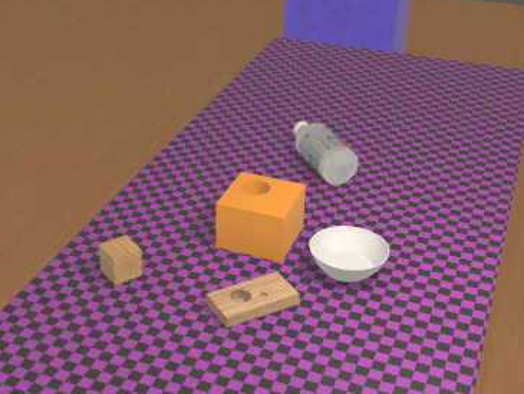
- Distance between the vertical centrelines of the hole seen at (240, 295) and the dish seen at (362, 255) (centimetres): 18.5
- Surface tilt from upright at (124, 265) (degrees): 1
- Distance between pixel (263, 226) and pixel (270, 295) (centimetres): 12.2
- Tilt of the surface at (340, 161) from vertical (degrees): 0
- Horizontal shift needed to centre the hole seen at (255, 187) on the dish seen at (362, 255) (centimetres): 16.8
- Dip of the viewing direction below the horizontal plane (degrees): 31
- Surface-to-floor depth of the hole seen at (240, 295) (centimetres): 1.4
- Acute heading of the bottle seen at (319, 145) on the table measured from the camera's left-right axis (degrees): 68
